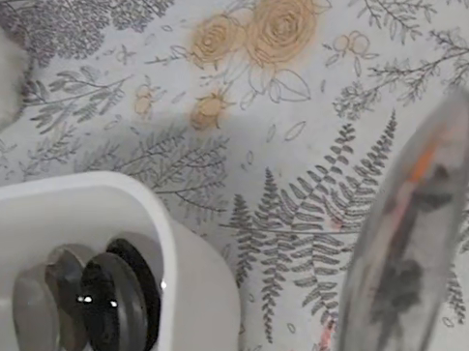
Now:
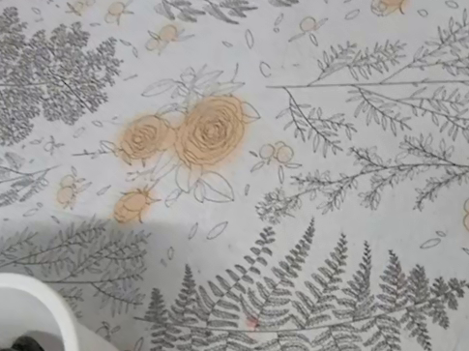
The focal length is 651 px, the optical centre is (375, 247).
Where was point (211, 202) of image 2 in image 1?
[287, 102]
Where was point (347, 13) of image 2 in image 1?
out of view
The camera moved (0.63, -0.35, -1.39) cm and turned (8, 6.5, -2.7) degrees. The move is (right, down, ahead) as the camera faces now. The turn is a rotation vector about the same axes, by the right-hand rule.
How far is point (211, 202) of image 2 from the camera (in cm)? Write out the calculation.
Same point in image 1: (287, 102)
Lens distortion: small, but non-square pixels can throw off triangulation
Estimated depth ≈ 33.2 cm
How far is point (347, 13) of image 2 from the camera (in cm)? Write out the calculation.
Same point in image 1: out of view, so can't triangulate
Estimated depth ≈ 35.4 cm
